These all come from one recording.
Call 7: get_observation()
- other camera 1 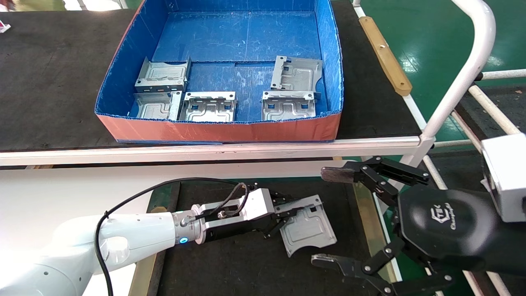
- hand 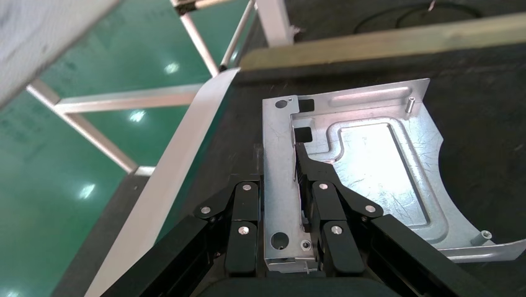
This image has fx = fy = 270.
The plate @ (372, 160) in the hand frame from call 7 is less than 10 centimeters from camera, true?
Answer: no
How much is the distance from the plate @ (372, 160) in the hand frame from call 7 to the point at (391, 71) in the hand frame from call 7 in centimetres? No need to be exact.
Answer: ~12 centimeters
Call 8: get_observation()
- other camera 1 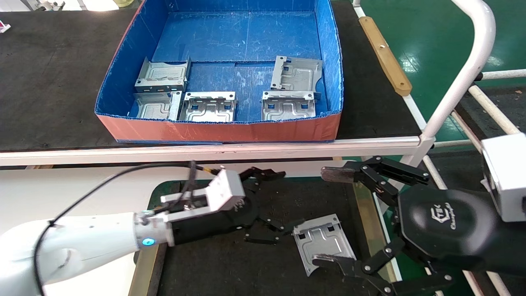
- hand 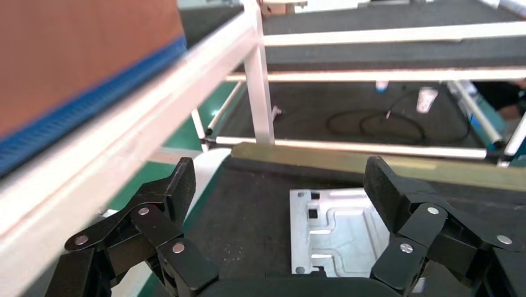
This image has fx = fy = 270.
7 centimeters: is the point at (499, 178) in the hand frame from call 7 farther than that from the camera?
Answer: yes
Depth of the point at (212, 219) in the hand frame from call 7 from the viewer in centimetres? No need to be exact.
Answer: ~11 centimeters
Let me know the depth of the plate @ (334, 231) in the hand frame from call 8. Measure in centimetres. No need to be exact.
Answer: ~31 centimeters
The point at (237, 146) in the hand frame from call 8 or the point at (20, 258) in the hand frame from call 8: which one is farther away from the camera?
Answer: the point at (237, 146) in the hand frame from call 8
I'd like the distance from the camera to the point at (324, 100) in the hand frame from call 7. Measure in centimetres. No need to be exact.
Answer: ~21 centimeters
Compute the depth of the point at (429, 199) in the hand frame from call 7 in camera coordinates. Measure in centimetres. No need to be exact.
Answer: ~16 centimeters
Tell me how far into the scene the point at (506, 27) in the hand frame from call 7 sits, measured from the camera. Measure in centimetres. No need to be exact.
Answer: ~26 centimeters
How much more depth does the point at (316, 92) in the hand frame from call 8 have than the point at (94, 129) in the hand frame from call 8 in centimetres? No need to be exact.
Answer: ~132 centimeters
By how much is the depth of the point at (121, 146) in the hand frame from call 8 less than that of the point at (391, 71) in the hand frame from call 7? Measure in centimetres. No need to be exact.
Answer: 8 centimeters
